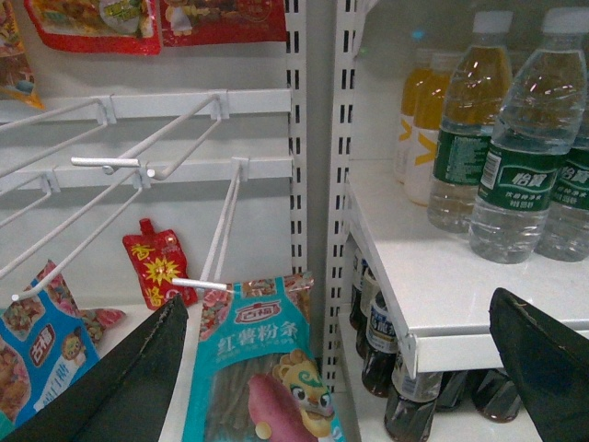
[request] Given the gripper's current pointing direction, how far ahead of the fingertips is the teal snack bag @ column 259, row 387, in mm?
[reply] 229 mm
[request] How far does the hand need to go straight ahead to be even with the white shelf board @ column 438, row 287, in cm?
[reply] 19.5 cm
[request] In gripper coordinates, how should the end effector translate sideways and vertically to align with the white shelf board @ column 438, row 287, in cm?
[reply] right by 11.9 cm; down by 15.3 cm
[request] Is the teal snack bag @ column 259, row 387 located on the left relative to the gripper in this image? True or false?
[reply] true
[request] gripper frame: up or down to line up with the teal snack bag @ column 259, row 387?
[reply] down
